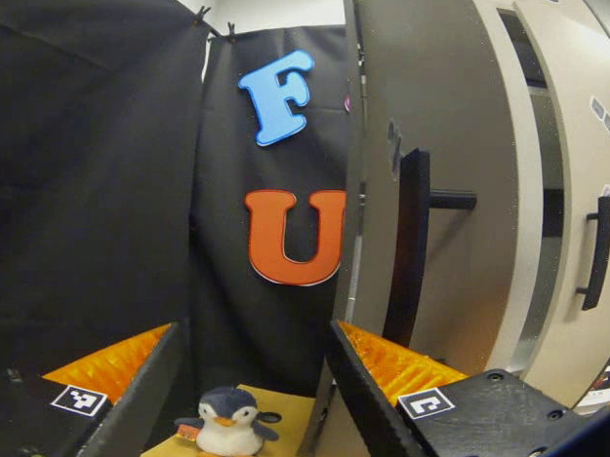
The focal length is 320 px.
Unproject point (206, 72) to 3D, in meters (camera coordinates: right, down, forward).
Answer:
(-0.323, -0.598, 0.893)

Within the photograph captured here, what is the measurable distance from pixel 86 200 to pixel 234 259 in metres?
0.457

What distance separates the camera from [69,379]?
7.5 cm

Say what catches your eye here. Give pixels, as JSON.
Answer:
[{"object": "toy penguin", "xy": [225, 437]}]

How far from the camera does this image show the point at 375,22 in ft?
0.934

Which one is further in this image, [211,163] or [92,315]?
[211,163]

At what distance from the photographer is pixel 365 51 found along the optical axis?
32.8 centimetres

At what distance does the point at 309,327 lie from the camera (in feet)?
2.840

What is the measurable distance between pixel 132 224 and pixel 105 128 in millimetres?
276

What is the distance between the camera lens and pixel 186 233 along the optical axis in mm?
856

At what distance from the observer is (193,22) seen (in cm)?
76.9

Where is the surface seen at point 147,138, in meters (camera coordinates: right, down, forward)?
(-0.399, -0.255, 0.692)

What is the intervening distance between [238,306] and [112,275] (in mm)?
383

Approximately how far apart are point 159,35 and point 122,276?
0.768m

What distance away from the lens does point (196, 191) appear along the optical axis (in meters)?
0.874

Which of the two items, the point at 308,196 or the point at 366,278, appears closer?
the point at 366,278

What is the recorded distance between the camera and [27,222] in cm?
43.9

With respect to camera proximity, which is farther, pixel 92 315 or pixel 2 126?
pixel 92 315
